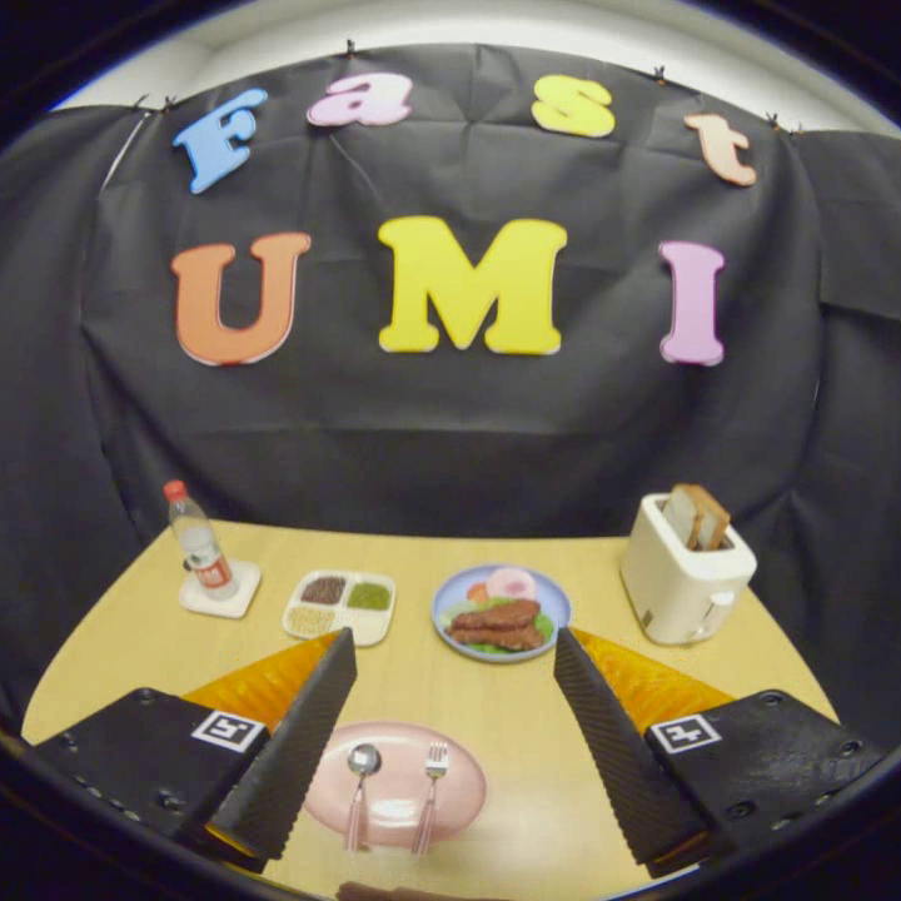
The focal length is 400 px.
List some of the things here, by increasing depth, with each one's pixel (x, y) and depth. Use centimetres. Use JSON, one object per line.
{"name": "white toaster", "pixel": [677, 595], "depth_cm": 43.7}
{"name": "clear plastic bottle", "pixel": [193, 532], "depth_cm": 44.2}
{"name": "cooked meat", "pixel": [527, 637], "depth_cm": 46.2}
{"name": "white divided dish", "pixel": [368, 627], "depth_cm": 48.5}
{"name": "cooked meat", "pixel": [516, 613], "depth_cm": 50.3}
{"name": "bread slice", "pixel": [681, 512], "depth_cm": 52.8}
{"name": "white divided dish", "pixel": [248, 576], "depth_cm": 55.1}
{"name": "blue plate", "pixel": [449, 600], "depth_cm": 55.3}
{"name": "colorful foam letter", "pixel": [200, 332], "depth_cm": 66.3}
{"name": "colorful foam letter", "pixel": [516, 272], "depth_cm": 67.9}
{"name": "colorful foam letter", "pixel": [691, 339], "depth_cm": 72.7}

